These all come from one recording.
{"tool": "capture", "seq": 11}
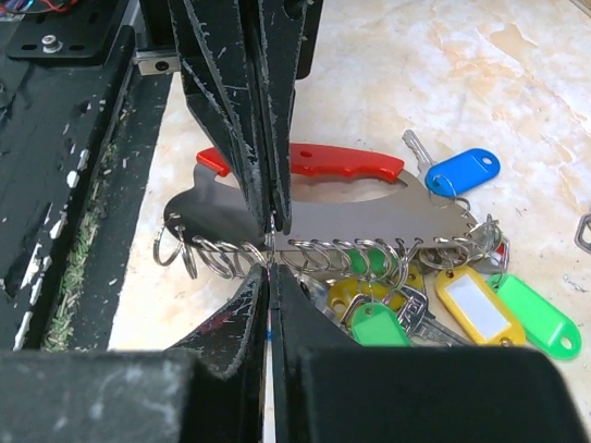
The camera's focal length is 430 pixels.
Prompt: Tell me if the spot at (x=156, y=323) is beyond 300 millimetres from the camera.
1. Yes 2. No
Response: 2

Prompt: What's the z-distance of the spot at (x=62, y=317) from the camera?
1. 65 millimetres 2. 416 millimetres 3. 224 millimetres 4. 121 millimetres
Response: 3

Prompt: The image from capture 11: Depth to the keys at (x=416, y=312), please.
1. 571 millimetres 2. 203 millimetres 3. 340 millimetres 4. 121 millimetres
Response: 2

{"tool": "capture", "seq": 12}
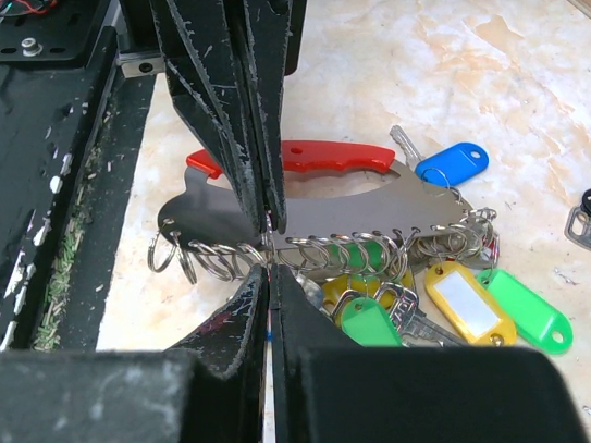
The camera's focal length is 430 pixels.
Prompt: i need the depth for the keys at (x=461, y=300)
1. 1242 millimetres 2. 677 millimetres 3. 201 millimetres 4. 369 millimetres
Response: 3

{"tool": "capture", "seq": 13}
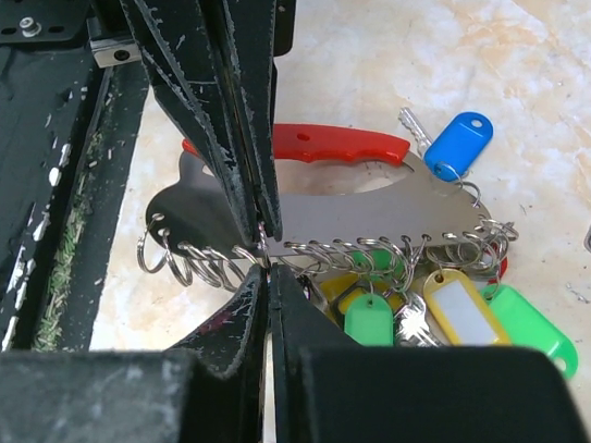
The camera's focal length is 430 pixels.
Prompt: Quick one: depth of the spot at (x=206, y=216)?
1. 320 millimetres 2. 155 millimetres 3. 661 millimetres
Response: 2

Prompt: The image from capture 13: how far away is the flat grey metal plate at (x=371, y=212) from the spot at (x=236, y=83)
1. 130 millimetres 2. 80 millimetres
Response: 2

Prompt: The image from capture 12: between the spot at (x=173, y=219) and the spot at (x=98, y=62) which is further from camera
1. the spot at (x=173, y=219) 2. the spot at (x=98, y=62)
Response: 2

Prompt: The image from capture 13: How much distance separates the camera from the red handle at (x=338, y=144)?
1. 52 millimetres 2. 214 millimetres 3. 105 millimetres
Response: 2

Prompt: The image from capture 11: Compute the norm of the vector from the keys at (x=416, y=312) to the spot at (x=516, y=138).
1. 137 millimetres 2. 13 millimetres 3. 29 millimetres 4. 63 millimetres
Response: 1

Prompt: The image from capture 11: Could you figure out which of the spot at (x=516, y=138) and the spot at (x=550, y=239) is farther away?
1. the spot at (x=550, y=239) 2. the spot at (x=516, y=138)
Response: 2

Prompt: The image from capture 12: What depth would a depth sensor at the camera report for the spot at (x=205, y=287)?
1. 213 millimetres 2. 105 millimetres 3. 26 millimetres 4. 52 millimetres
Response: 1

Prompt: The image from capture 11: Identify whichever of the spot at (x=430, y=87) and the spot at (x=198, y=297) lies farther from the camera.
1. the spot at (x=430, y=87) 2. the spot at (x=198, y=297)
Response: 1

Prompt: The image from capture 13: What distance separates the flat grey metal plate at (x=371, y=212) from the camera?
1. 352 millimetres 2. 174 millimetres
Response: 2

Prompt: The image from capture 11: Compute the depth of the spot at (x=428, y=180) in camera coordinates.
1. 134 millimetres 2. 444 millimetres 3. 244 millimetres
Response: 3

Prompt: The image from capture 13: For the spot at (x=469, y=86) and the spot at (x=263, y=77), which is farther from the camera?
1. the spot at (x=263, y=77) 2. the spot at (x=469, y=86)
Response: 2

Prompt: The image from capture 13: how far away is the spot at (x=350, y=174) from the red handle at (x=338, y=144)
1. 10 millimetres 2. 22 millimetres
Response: 2

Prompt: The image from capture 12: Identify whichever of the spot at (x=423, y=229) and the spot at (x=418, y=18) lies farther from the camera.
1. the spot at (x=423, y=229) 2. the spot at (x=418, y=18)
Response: 2

